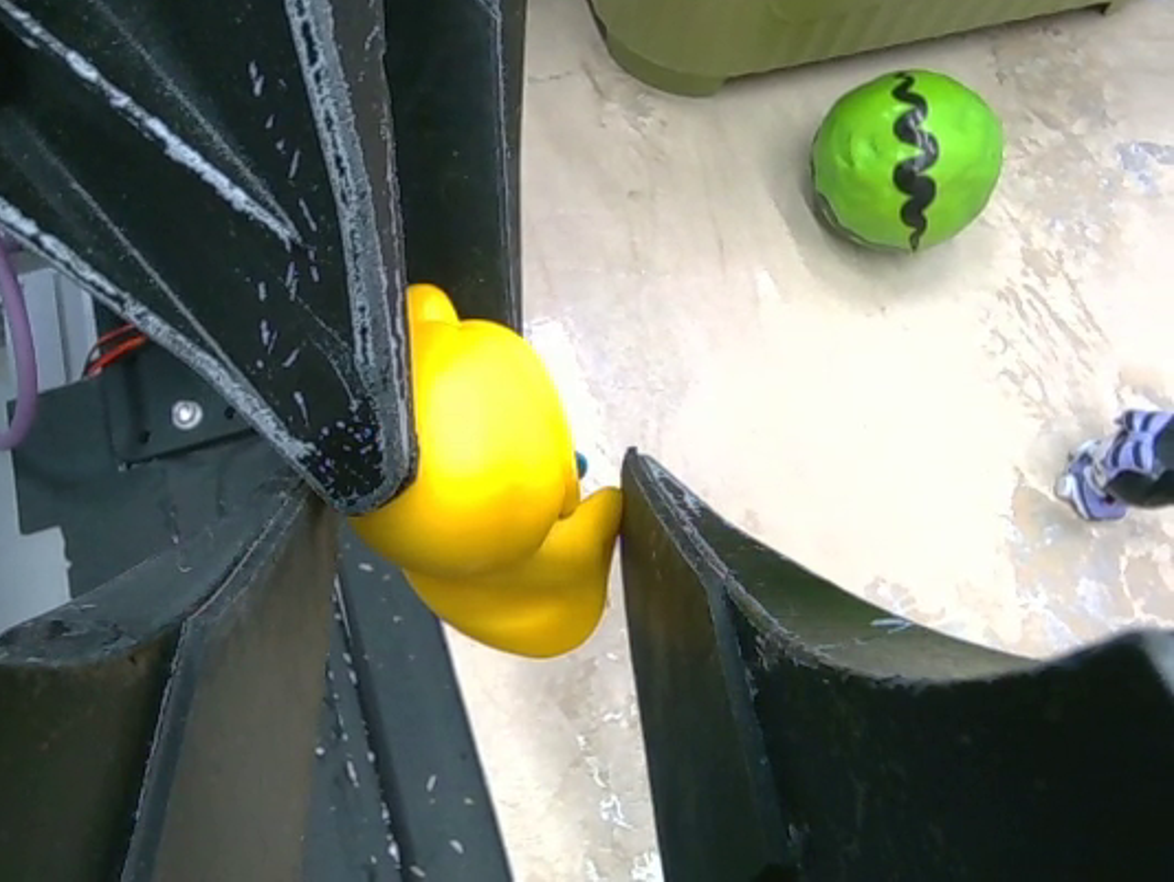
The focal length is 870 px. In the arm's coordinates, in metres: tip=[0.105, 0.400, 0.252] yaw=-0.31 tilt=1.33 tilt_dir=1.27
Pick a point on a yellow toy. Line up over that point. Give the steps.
Yellow toy: at (493, 535)
Spot straight below the gripper: (496, 656)
Error right in the image ≈ 0.002 m
Error up in the image ≈ -0.017 m, after correcting for the viewing angle (in raw pixels, the point is above the landing spot)
Image right, in the arm's axes = (cos(yaw), sin(yaw)) = (cos(-0.31), sin(-0.31)) = (0.952, -0.305)
Image up, in the arm's axes = (-sin(yaw), cos(yaw)) = (0.305, 0.952)
Move = error right · image right + error up · image up = 0.002 · (0.952, -0.305) + (-0.017) · (0.305, 0.952) = (-0.003, -0.017) m
Goal = tip + move = (0.105, 0.400) + (-0.003, -0.017) = (0.102, 0.383) m
Length of the move = √((-0.003)² + (-0.017)²) = 0.017 m
Lined up already (within 0.02 m)? 0.017 < 0.02, so yes
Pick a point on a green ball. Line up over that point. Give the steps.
Green ball: at (906, 150)
Spot straight below the gripper: (496, 656)
Error right in the image ≈ 0.178 m
Error up in the image ≈ 0.197 m
Image right, in the arm's axes = (cos(yaw), sin(yaw)) = (cos(-0.31), sin(-0.31)) = (0.952, -0.305)
Image up, in the arm's axes = (-sin(yaw), cos(yaw)) = (0.305, 0.952)
Move = error right · image right + error up · image up = 0.178 · (0.952, -0.305) + 0.197 · (0.305, 0.952) = (0.230, 0.133) m
Goal = tip + move = (0.105, 0.400) + (0.230, 0.133) = (0.335, 0.533) m
Length of the move = √(0.230² + 0.133²) = 0.266 m
Lined up already (within 0.02 m)? 0.266 ≥ 0.02, so no
